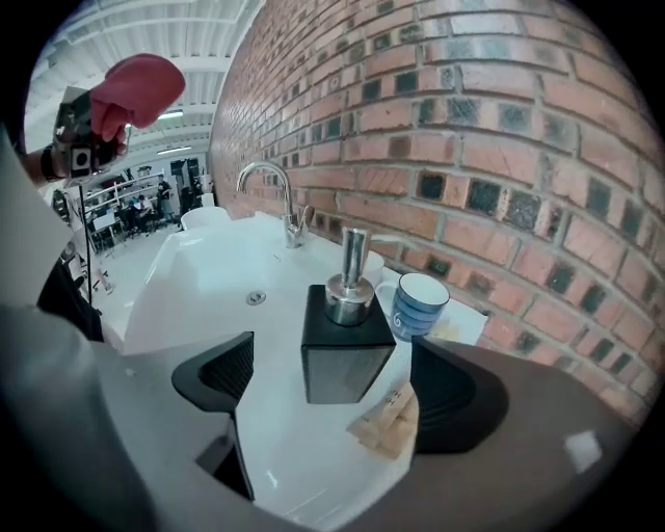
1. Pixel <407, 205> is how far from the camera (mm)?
262 mm.
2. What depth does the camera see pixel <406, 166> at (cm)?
23.9 cm.
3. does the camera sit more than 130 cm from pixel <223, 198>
Yes.
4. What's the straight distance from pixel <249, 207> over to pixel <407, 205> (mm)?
1107 mm.
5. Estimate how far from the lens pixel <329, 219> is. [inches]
17.3 in.
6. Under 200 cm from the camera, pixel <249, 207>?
Yes.
